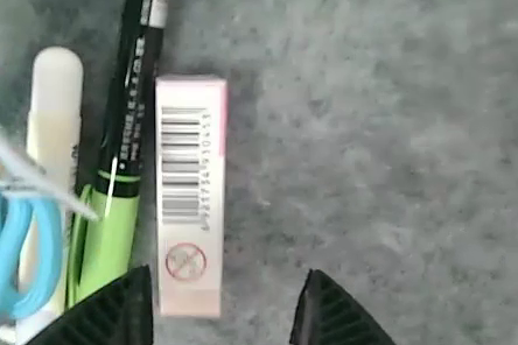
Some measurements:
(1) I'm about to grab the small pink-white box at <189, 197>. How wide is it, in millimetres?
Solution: 16 millimetres
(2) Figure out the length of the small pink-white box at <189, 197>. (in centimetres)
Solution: 5.9 centimetres
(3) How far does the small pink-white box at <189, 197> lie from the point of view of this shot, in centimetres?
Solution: 12.6 centimetres
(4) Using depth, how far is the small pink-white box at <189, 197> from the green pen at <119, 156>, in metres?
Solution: 0.019 metres
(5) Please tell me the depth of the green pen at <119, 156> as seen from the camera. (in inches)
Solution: 4.9 inches
